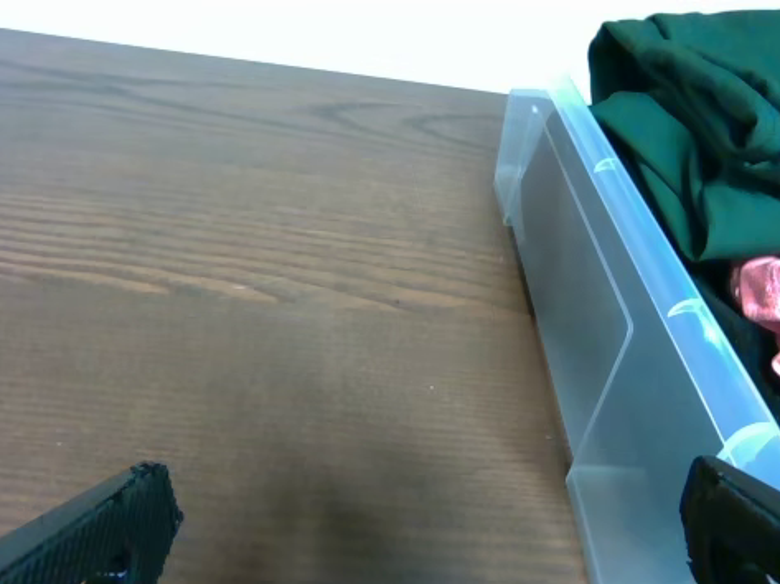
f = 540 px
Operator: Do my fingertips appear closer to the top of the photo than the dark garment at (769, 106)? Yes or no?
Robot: No.
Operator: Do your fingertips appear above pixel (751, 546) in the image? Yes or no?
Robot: Yes.
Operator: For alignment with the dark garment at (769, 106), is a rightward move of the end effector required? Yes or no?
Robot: Yes
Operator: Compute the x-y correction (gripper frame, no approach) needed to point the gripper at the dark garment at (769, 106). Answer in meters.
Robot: Move 0.137 meters to the right and 0.049 meters up.
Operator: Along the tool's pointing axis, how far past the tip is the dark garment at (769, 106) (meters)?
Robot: Estimated 0.147 meters.
